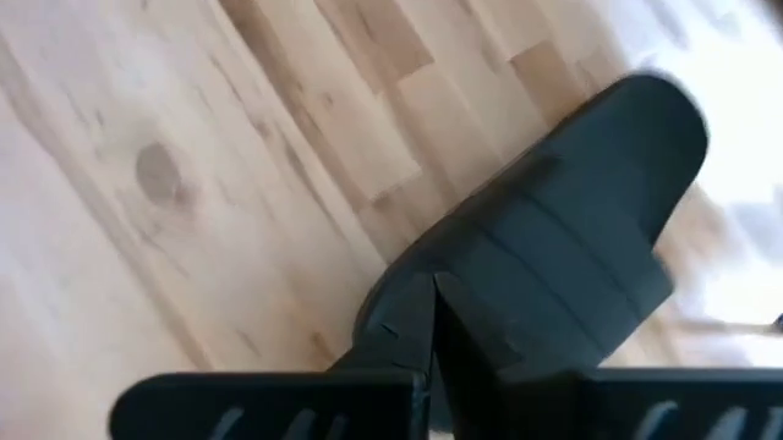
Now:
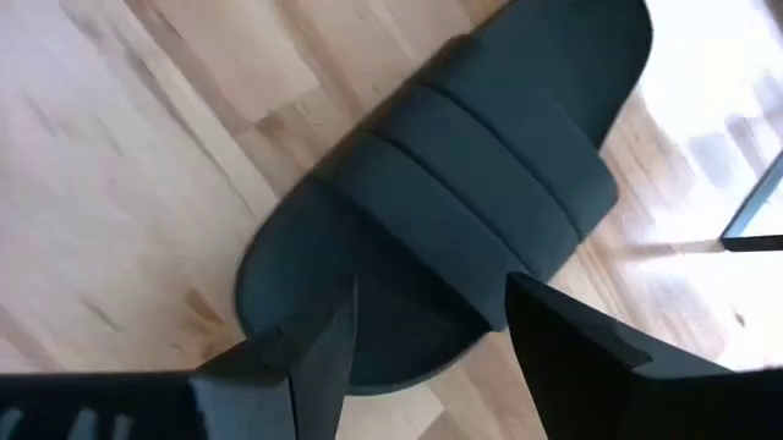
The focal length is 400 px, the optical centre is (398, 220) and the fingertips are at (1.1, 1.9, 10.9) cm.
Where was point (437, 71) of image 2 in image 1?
[524, 182]
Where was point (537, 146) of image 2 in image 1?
[607, 241]
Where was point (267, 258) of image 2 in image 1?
[382, 310]
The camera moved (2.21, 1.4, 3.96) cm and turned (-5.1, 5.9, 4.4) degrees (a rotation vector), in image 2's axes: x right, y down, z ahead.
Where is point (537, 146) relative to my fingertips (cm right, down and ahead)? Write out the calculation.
Match in image 1: (607, 241)
Lens distortion: small
Corrected for the turn = (607, 241) rotated by (5.1, -5.9, -4.4) degrees = (557, 191)
Disparity in y = 191 − 146 = 45 px
Pixels from centre = 191 − 220 = -29 px
Depth = (focal length × move down − pixels from centre × move ahead) / disparity = (400 × 1.4 − (-29) × 3.96) / 45 = (560 − (-114.84)) / 45 = 674.84 / 45 = 15.0 cm
Right of the camera = (x − centre x) × depth / focal length = (537 − 398) × 15.0 / 400 = 5.2 cm
Down from the camera = (y − centre y) × depth / focal length = (146 − 220) × 15.0 / 400 = -2.8 cm
From the fingertips = (right, down, depth) − fingertips = (5.2, -2.8, 15.0) − (1.1, 1.9, 10.9) = (4.1, -4.7, 4.1) cm
Between the fingers? no
